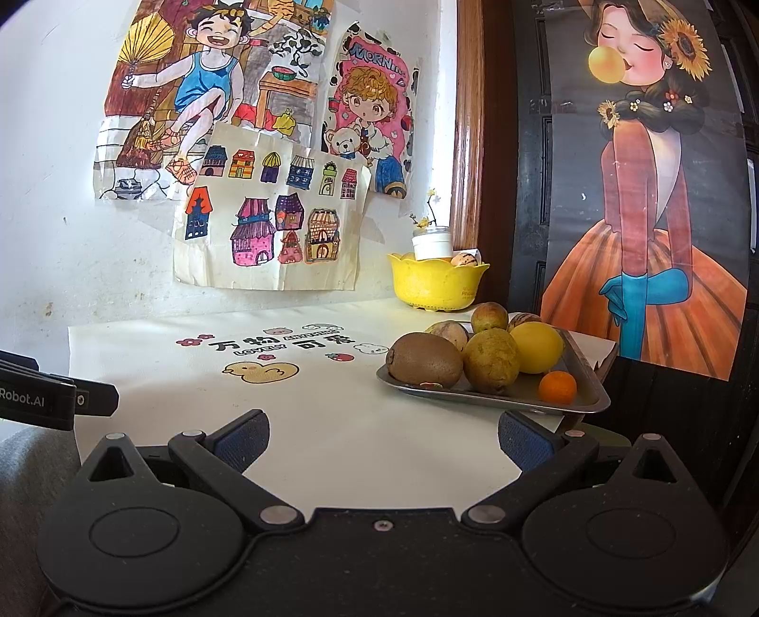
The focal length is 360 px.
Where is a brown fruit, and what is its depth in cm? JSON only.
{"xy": [417, 359], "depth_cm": 27.9}
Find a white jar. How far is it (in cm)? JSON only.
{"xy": [433, 243], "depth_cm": 66.9}
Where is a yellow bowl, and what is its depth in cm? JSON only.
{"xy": [430, 284], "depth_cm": 64.7}
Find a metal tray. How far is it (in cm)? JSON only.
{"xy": [591, 399], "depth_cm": 25.6}
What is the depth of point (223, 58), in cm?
39.6
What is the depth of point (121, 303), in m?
0.398
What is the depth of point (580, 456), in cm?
7.2
